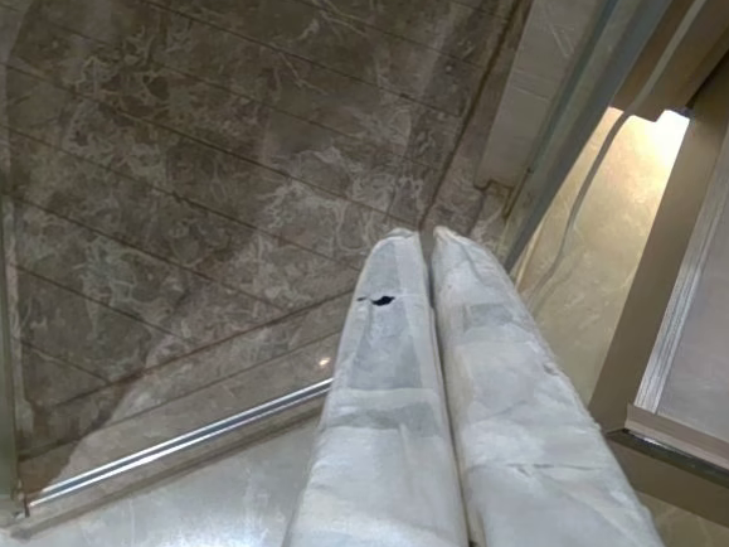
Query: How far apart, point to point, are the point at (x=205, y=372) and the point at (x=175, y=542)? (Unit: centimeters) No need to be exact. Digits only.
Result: 18
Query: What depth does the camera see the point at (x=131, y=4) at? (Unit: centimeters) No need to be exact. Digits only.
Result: 104
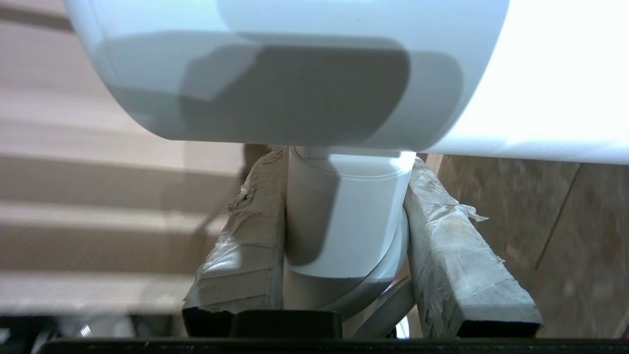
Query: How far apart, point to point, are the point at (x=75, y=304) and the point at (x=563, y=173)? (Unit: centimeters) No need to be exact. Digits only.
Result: 41
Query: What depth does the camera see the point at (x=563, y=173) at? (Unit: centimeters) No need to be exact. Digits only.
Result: 28
